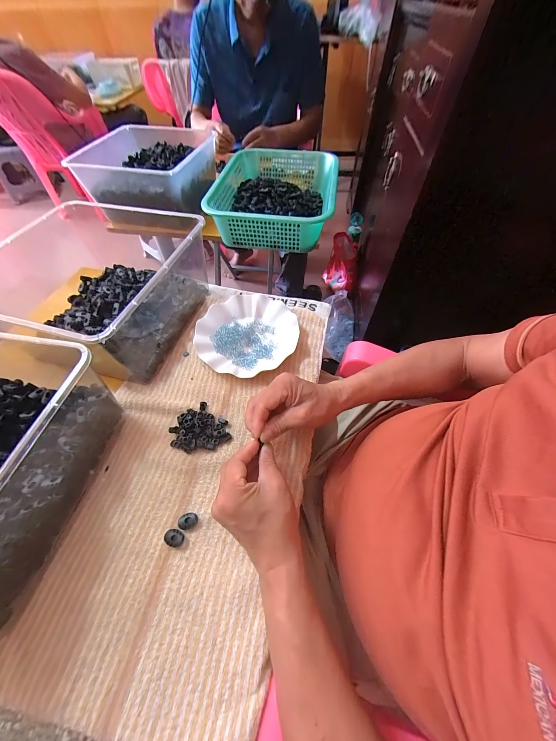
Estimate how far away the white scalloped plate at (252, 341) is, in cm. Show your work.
Edges: (193, 336), (299, 336)
True size ≈ 19.5 cm
Apparent size = 299 - 193 = 106 px
Focal length ≈ 260 px
Distance = focal length × true size / apparent size = 260 × 19.5 / 106 = 47.8 cm
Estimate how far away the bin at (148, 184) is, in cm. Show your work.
Edges: (63, 160), (215, 177)
True size ≈ 42.1 cm
Apparent size = √((215 - 63)² + (177 - 160)²) = 153 px
Distance = focal length × true size / apparent size = 260 × 42.1 / 153 = 71.5 cm
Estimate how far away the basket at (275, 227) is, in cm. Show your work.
Edges: (200, 202), (336, 202)
True size ≈ 36.7 cm
Apparent size = 336 - 200 = 136 px
Distance = focal length × true size / apparent size = 260 × 36.7 / 136 = 70.2 cm
